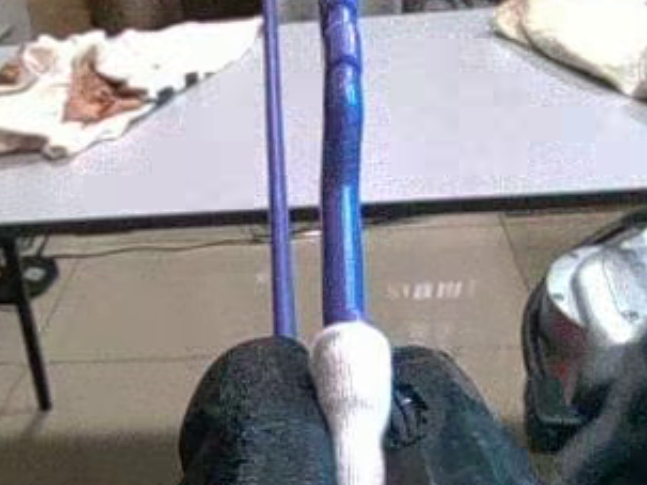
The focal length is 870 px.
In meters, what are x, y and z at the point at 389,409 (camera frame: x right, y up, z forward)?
(0.006, -0.015, 0.078)

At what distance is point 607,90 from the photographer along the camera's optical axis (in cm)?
103.2

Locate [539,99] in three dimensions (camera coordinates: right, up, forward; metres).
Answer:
(0.243, 0.160, 1.019)

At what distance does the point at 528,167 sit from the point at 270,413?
80.7 centimetres

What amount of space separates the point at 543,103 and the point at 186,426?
98.2 cm

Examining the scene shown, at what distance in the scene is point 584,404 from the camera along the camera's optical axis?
256 millimetres

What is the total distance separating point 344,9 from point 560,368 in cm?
20.6

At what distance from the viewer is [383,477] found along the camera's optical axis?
72 millimetres

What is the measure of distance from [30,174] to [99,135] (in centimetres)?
9.9

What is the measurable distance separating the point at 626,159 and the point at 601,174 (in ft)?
0.150

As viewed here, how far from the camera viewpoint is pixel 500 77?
43.11 inches

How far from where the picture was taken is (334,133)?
3.96 inches

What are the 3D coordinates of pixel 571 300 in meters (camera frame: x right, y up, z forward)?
(0.081, -0.020, 0.290)

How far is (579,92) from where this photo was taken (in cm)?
103.0

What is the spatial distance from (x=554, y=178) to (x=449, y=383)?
774mm

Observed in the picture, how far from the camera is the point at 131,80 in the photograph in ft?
3.418

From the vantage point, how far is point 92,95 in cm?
102.5

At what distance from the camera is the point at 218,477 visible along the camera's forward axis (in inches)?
2.60
